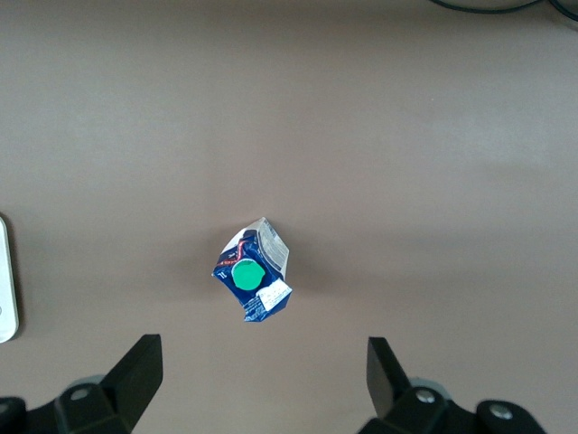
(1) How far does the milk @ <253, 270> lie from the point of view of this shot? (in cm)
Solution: About 37.1 cm.
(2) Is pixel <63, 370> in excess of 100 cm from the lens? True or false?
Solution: False.
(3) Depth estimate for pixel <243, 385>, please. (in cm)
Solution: About 59.9 cm.
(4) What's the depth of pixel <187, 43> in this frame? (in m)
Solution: About 0.520 m.
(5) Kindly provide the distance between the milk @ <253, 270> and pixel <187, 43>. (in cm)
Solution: About 36.9 cm.
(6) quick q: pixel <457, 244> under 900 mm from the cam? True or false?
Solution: True.
